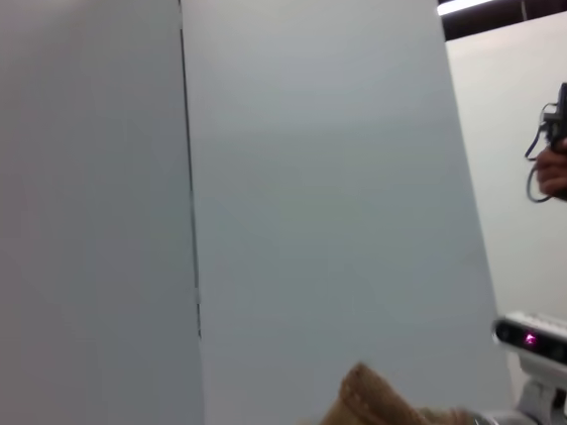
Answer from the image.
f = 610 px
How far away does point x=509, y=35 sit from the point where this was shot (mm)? Maybe 3170 millimeters.
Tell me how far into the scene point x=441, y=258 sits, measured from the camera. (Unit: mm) Maybe 850 millimeters.
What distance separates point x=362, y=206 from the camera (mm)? That's 895 millimeters.
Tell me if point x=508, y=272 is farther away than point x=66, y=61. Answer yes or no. Yes
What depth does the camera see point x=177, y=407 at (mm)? The camera is 843 millimeters from point x=177, y=407.
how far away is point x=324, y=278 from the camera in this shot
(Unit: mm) About 889 millimeters from the camera.
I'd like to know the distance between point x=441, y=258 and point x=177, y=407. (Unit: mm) Best guess: 417 millimeters.
